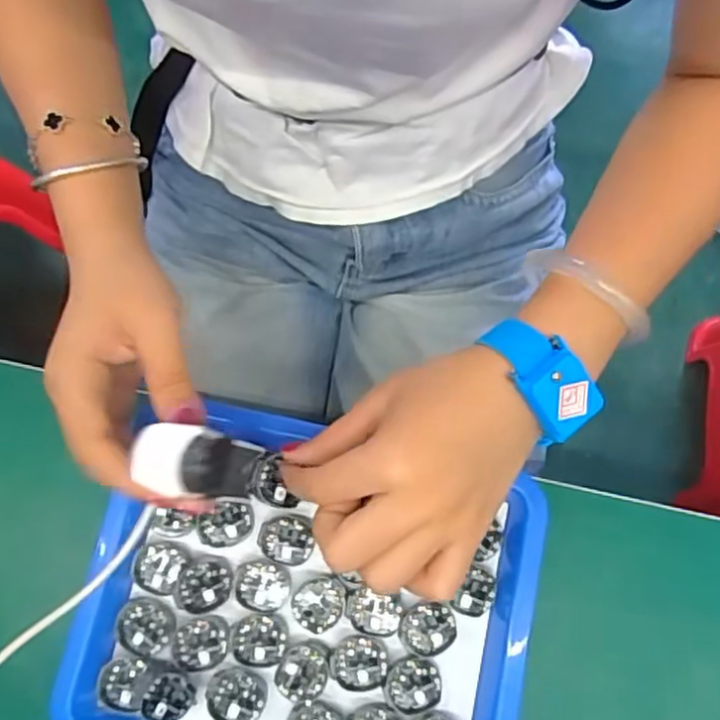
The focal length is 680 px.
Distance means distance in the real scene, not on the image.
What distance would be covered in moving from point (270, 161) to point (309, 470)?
0.214m

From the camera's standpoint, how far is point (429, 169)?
42.6 centimetres

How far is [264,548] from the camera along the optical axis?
35.1 cm

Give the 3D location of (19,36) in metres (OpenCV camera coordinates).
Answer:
(-0.170, -0.162, 0.338)

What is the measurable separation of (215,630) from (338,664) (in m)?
0.064

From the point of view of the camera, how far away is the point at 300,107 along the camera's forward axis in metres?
0.371

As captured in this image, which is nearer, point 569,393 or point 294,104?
point 569,393

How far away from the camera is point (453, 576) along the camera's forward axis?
28.5cm

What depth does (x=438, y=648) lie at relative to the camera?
1.113 feet

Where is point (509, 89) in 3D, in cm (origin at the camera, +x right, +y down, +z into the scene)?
(9.4, -17.0, 42.5)

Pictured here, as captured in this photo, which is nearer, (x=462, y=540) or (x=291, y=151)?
(x=462, y=540)

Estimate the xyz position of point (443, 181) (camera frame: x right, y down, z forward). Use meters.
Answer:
(0.054, -0.115, 0.437)

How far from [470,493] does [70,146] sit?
0.257 m

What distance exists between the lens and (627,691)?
341 mm

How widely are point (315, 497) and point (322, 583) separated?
7.1cm

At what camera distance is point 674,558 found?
35.5 centimetres

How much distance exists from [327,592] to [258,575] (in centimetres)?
3.7

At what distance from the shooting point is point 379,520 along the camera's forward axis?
27.5 centimetres

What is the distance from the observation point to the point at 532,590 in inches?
13.07

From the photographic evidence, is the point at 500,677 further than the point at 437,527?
Yes

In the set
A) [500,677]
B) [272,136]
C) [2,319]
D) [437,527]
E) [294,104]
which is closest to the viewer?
[437,527]

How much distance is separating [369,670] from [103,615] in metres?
0.136

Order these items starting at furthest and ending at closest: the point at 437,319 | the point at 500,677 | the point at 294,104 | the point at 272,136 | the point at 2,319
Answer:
the point at 2,319
the point at 437,319
the point at 272,136
the point at 294,104
the point at 500,677
